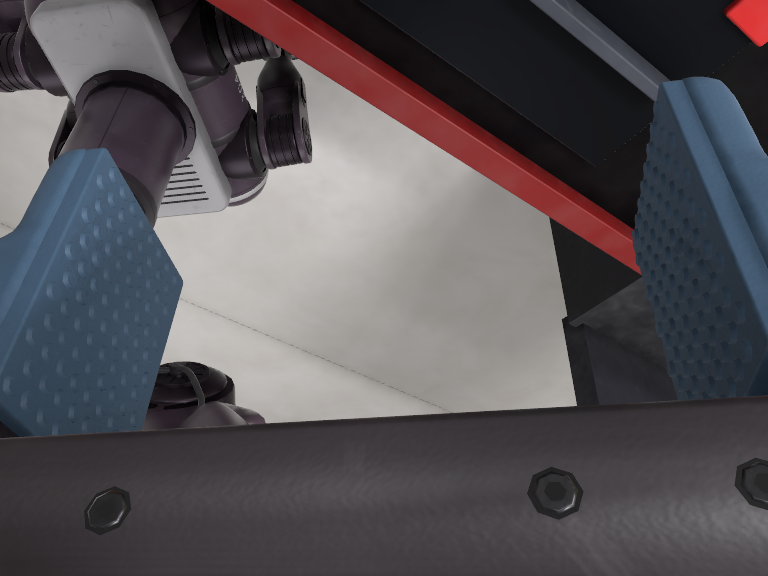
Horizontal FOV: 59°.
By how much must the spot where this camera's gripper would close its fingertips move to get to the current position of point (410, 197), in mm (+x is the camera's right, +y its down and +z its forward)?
(80, -256, 1926)

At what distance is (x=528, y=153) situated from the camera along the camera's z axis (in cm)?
69.0

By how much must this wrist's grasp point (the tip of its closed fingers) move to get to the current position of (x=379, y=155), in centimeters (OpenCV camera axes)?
(-1.3, -36.0, 180.9)

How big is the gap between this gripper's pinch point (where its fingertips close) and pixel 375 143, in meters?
1.819

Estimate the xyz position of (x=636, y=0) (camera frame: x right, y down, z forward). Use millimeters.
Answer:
(204, -233, 551)

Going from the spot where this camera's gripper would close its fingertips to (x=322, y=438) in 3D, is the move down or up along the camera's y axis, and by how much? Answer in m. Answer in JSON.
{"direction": "down", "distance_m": 0.033}

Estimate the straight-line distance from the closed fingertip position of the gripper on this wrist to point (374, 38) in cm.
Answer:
51.1

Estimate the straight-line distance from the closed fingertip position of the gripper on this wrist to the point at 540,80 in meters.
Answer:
0.526

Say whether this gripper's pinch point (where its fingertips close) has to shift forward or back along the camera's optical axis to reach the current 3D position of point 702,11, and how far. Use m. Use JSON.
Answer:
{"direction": "forward", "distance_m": 0.426}

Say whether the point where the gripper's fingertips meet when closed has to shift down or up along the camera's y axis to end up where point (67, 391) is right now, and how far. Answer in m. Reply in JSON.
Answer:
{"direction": "down", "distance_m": 0.033}

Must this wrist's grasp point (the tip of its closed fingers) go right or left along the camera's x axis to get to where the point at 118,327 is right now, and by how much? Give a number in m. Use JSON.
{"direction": "left", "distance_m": 0.047}

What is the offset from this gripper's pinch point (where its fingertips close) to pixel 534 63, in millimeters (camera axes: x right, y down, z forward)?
(132, -179, 466)

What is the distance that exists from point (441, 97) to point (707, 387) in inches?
22.85

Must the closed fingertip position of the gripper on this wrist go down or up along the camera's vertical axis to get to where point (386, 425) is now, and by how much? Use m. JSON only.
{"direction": "down", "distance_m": 0.031}

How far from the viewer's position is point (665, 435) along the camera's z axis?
2.49 inches

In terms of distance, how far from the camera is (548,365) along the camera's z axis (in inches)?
106.73

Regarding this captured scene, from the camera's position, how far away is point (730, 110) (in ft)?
0.332

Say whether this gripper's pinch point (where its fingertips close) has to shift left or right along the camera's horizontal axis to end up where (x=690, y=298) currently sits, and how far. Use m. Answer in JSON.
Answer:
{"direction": "right", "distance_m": 0.046}

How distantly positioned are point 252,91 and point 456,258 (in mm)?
856

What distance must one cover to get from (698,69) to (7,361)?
63.3cm
